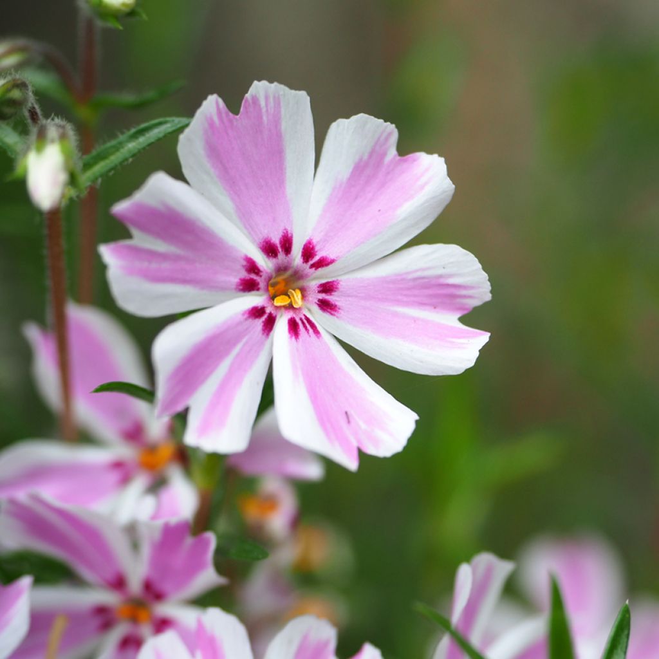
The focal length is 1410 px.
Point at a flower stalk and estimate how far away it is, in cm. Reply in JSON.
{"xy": [60, 313], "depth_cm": 8.0}
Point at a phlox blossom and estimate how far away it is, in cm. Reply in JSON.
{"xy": [293, 275], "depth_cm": 7.4}
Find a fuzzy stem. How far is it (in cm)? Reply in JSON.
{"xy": [87, 148], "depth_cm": 8.9}
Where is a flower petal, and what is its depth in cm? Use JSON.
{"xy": [410, 309], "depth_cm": 7.3}
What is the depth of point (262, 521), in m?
0.091
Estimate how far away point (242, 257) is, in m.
0.071
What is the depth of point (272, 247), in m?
0.073
